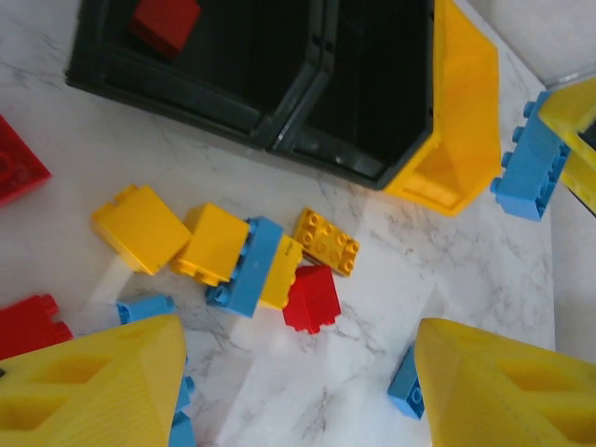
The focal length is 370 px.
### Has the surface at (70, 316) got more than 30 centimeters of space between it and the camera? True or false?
False.

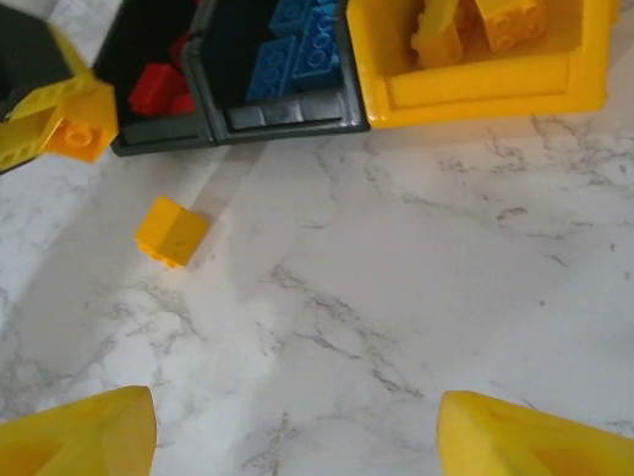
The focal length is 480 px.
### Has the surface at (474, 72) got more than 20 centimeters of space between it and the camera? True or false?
True.

